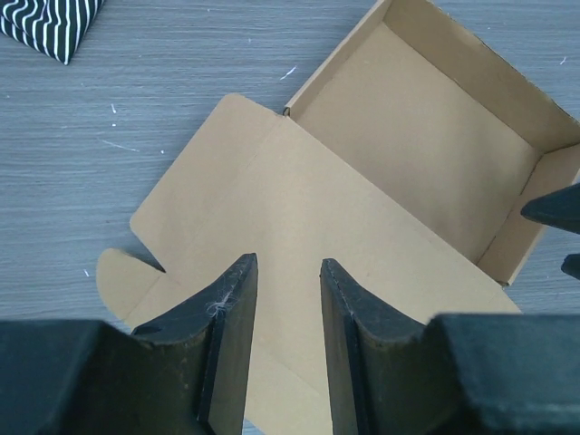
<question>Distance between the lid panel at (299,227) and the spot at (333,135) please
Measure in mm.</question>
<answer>123</answer>
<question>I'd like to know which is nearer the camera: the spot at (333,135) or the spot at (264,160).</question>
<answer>spot at (264,160)</answer>
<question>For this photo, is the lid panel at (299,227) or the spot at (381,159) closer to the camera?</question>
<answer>lid panel at (299,227)</answer>
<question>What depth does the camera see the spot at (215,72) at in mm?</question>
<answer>377</answer>
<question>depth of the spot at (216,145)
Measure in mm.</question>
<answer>322</answer>
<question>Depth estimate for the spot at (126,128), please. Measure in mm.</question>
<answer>358</answer>
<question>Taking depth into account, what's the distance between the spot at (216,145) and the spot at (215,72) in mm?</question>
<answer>106</answer>
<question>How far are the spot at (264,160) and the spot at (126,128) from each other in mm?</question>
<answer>153</answer>
